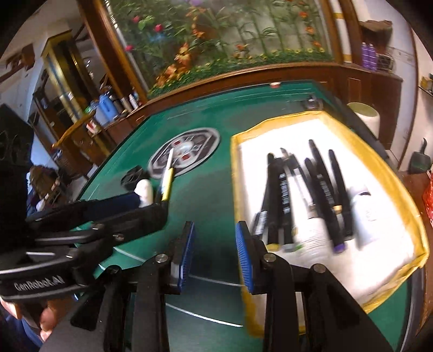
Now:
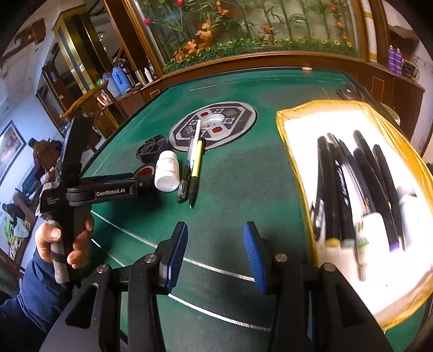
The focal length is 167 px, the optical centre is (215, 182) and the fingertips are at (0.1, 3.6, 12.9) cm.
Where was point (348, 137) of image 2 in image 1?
[302, 148]
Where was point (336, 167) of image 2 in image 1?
[280, 180]
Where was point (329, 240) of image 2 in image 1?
[269, 245]
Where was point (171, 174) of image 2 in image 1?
[145, 199]
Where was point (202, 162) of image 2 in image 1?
[172, 187]
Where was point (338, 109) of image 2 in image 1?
[293, 122]
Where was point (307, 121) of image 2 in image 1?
[261, 139]
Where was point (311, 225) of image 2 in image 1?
[252, 234]
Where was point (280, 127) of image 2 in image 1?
[232, 151]
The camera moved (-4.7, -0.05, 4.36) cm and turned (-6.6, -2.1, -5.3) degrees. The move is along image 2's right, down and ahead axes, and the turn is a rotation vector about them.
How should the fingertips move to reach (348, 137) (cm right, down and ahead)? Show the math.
Match in image 1: (302, 148)
Lens distortion: too large to triangulate
Depth ≈ 18.4 cm
Right of the camera ≈ 20.0 cm
Down from the camera ≈ -6.7 cm
Offset = (right, down, depth) − fingertips = (20.0, -6.7, 18.4) − (0.1, 3.6, 12.9) = (19.9, -10.3, 5.5) cm
Between the fingers? no
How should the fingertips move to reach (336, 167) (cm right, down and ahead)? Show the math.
Match in image 1: (280, 180)
Lens distortion: too large to triangulate
Depth ≈ 15.6 cm
Right of the camera ≈ 14.1 cm
Down from the camera ≈ -1.7 cm
Offset = (right, down, depth) − fingertips = (14.1, -1.7, 15.6) − (0.1, 3.6, 12.9) = (14.0, -5.3, 2.7) cm
Between the fingers? no
